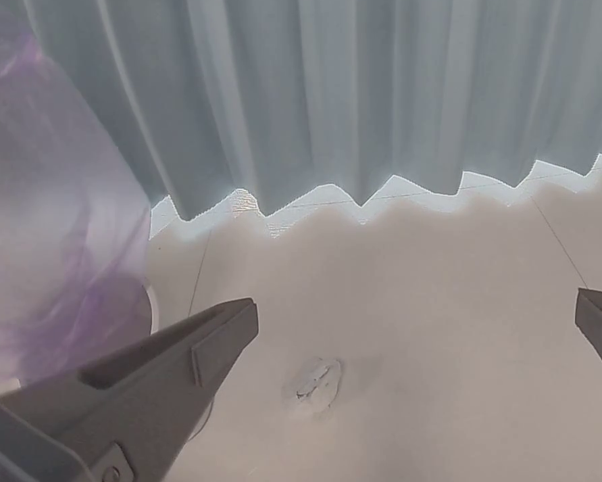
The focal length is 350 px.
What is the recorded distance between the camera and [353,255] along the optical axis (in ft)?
2.458

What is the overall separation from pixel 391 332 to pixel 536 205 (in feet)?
1.504

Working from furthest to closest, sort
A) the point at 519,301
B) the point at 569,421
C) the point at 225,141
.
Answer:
the point at 225,141
the point at 519,301
the point at 569,421

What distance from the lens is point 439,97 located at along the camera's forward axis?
59.8cm

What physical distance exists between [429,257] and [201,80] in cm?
58.8

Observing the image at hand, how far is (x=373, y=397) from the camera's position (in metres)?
0.558

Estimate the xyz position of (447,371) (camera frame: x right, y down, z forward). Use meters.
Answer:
(0.223, 0.224, 0.548)

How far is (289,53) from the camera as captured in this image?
0.592m

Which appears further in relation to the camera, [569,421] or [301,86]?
[301,86]

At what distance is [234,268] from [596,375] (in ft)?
2.333

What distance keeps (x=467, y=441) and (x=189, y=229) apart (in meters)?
0.723

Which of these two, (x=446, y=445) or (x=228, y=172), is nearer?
(x=446, y=445)

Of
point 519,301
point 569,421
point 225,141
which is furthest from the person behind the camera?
point 225,141

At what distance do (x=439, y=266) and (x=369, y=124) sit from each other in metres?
0.320

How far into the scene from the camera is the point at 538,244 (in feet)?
2.093

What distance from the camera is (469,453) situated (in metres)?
0.461

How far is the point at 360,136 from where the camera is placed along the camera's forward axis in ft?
2.154

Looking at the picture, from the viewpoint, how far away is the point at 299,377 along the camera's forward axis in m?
0.596

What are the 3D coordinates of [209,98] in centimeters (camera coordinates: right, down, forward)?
(-20.4, -28.1, 70.8)

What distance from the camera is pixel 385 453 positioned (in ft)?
1.640

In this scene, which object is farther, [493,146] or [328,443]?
[493,146]

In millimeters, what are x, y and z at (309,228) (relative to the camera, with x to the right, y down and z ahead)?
(20, -29, 826)

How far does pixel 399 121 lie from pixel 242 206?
443mm
